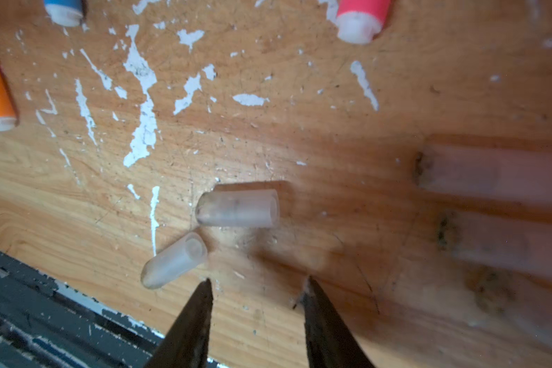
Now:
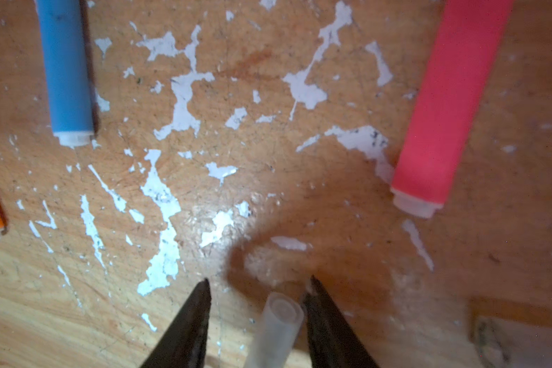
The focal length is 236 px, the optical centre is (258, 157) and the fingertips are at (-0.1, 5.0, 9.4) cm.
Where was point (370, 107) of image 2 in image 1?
out of view
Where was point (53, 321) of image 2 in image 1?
[58, 200]
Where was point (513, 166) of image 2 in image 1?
out of view
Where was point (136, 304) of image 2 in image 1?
[122, 175]
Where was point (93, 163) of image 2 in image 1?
[83, 47]
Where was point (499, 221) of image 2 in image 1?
[441, 50]
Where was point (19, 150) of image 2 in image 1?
[24, 44]
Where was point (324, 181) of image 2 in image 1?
[279, 33]
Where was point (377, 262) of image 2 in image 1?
[327, 108]
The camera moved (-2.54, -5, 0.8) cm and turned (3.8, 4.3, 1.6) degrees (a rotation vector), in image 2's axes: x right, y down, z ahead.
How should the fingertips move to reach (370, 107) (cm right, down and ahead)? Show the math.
Same point in image 1: out of view, so can't triangulate
Estimated depth ≈ 8.5 cm
Right of the camera = (x − centre x) × depth ÷ focal length = (370 − 258) × 8.5 ÷ 236 = 4.0 cm
Down from the camera = (y − centre y) × depth ÷ focal length = (107 − 157) × 8.5 ÷ 236 = -1.8 cm
From the fingertips = (right, down, depth) − fingertips = (4.0, -1.8, 8.5) − (-0.1, 5.0, 9.4) = (4.1, -6.8, -0.9) cm
Between the fingers? no
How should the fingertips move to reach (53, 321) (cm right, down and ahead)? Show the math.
Same point in image 1: (58, 200)
Lens distortion: small
Corrected for the turn = (58, 200) rotated by (-3.8, -4.3, -1.6) degrees = (23, 226)
Shift in y = 226 − 321 = -95 px
Pixels from centre = 226 − 157 = 69 px
Depth = (focal length × move down − pixels from centre × move ahead) ÷ shift = (236 × (-5) − 69 × 0.8) ÷ (-95) = (-1180 − 55.2) ÷ (-95) = -1235.2 ÷ (-95) = 13.0 cm
Right of the camera ≈ -11.3 cm
Down from the camera ≈ 8.5 cm
From the fingertips = (right, down, depth) − fingertips = (-11.3, 8.5, 13.0) − (-0.1, 5.0, 9.4) = (-11.2, 3.5, 3.6) cm
Between the fingers? no
